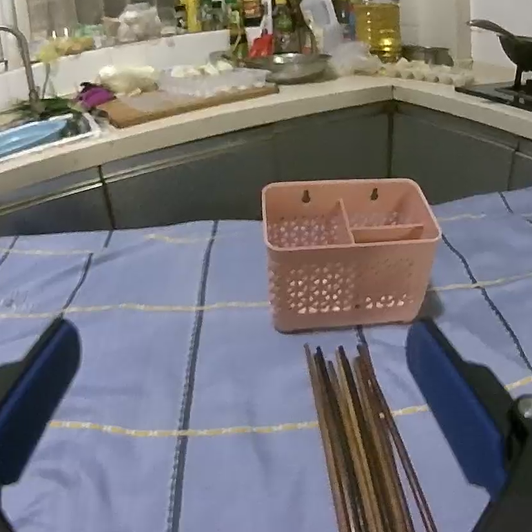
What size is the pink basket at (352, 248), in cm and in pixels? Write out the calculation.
Physical span ≈ 14.8 cm
Edge pixels: (348, 180), (360, 324)
Span in the image = √((360 − 348)² + (324 − 180)²) = 144 px
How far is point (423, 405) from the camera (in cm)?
29.1
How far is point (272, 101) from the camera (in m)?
0.833
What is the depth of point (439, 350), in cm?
9.2
